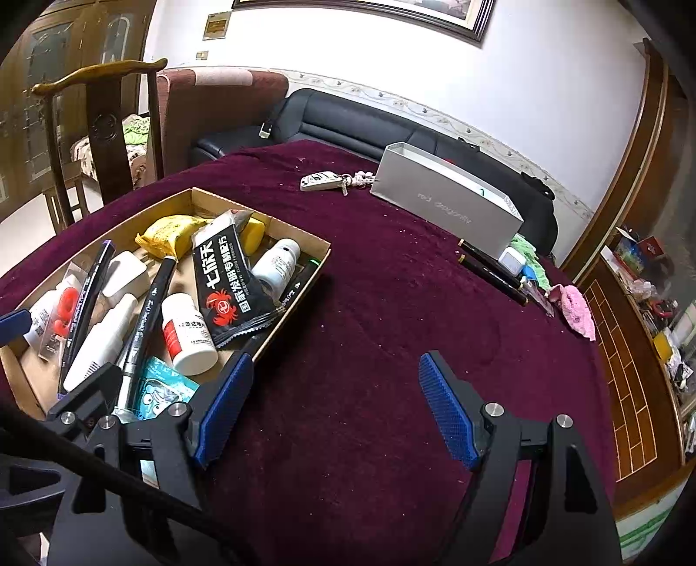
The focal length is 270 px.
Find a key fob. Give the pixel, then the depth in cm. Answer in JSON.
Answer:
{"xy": [322, 181], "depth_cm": 44.2}

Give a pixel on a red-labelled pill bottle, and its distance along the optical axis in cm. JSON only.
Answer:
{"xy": [187, 333], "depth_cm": 15.9}

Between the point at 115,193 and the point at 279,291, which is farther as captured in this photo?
the point at 115,193

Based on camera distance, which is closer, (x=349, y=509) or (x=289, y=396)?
(x=349, y=509)

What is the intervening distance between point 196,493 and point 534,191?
5.644ft

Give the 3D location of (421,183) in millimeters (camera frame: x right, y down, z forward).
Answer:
(155, -183, 436)

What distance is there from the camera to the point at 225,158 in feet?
1.47

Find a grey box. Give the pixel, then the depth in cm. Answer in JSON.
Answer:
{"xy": [444, 200], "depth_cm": 43.3}

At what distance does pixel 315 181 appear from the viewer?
1.441 ft

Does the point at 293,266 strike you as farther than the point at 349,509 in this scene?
Yes

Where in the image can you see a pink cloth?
(577, 311)

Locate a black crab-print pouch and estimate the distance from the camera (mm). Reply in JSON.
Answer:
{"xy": [226, 283], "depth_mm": 198}

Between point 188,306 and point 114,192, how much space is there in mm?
704

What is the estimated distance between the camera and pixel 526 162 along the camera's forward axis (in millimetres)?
1195

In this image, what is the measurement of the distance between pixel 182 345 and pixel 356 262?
22.5 cm

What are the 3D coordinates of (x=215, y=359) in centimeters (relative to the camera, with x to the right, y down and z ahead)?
(-8.3, 5.1, 17.1)

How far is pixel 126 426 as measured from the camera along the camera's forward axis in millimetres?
60

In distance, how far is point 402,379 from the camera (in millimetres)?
225

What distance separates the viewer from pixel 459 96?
45.68 inches

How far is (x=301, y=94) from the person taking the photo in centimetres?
133.3

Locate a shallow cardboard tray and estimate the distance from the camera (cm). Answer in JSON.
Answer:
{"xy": [324, 253], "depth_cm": 27.4}

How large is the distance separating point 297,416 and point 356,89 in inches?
70.86

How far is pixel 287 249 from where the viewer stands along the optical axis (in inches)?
10.25
